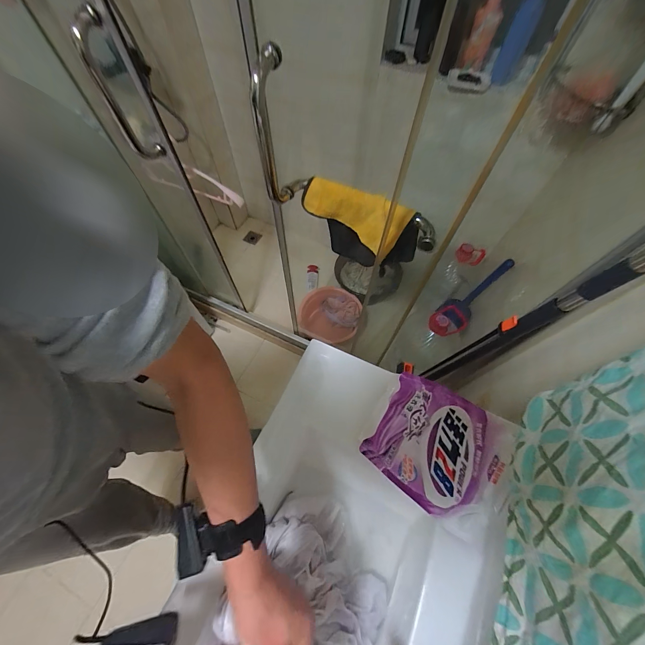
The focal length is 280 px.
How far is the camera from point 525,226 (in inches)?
40.60

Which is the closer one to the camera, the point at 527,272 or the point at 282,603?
the point at 282,603

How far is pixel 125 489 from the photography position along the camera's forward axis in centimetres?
72.4

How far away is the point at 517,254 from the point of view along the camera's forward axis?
1081 mm

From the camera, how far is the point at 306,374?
0.59m

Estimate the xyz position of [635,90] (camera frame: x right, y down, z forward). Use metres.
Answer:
(0.710, -0.526, 0.631)

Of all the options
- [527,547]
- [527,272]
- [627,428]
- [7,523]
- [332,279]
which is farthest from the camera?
[332,279]

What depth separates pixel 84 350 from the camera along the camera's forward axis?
0.21 metres

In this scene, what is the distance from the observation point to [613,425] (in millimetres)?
213

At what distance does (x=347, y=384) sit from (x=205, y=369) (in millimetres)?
351

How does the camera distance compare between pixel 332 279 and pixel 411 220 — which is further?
pixel 332 279

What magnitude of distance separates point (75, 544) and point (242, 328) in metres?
1.12

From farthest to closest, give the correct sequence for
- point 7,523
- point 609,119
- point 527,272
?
point 527,272
point 609,119
point 7,523

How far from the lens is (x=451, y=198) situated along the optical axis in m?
1.08

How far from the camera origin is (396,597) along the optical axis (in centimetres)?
51.2

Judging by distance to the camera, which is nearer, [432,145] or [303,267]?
[432,145]

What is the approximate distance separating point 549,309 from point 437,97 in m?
0.80

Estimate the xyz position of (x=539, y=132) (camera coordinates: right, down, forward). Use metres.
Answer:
(0.646, -0.565, 0.828)

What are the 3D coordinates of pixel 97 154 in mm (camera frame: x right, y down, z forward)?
(-796, -597, 986)

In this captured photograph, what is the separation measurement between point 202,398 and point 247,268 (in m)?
1.65

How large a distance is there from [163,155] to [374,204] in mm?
627

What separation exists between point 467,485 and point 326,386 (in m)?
0.31

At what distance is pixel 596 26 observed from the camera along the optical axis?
624 millimetres
